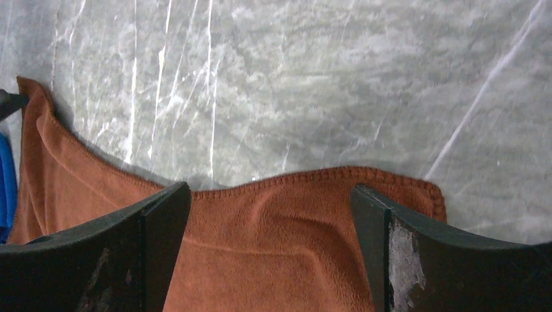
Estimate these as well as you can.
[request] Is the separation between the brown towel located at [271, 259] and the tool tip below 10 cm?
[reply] Yes.
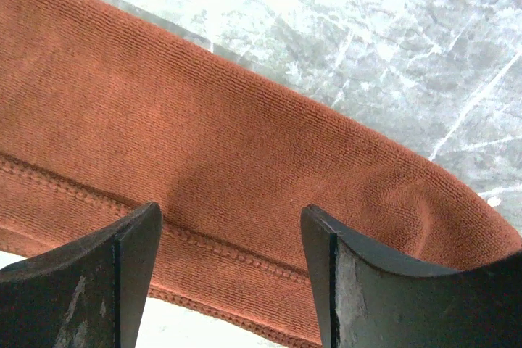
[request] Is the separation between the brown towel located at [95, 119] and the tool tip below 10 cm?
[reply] Yes.
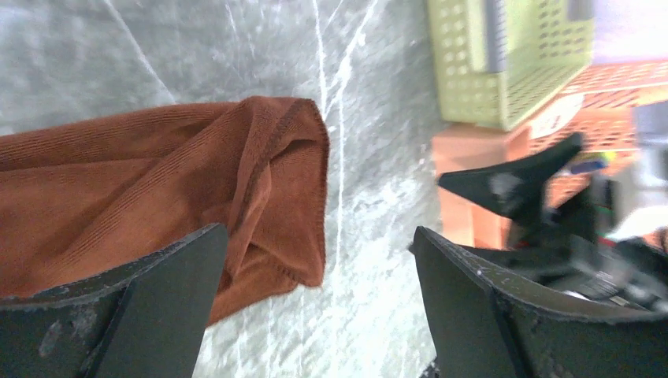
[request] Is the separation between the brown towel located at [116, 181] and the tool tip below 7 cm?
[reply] No.
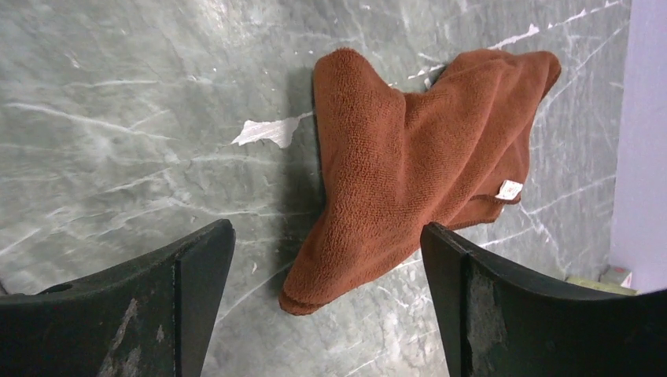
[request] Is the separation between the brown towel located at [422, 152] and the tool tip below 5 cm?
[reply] No.
